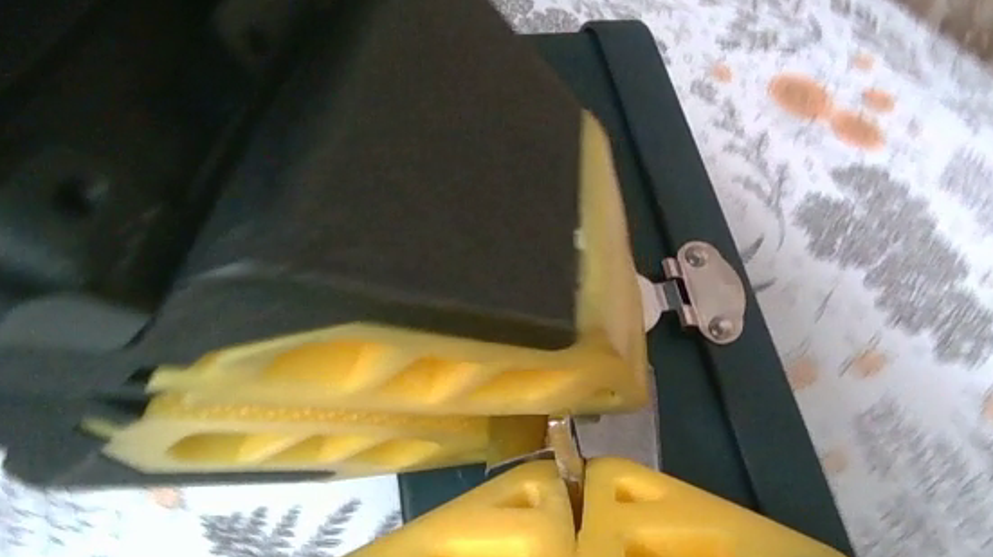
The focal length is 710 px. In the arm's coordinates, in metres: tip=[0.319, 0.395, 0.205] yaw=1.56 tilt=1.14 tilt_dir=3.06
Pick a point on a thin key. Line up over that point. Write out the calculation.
Thin key: at (563, 444)
Going straight down, the gripper lands: below the image
Error right in the image ≈ -0.002 m
Error up in the image ≈ 0.004 m
Image right, in the arm's axes = (cos(yaw), sin(yaw)) = (cos(1.56), sin(1.56)) = (0.011, 1.000)
Image up, in the arm's axes = (-sin(yaw), cos(yaw)) = (-1.000, 0.011)
Move = error right × image right + error up × image up = -0.002 × (0.011, 1.000) + 0.004 × (-1.000, 0.011) = (-0.004, -0.002) m
New position = tip + move = (0.319, 0.395) + (-0.004, -0.002) = (0.315, 0.393) m
Length of the move = √((-0.004)² + (-0.002)²) = 0.004 m
Already lined up (within 0.02 m)? 0.004 < 0.02, so yes
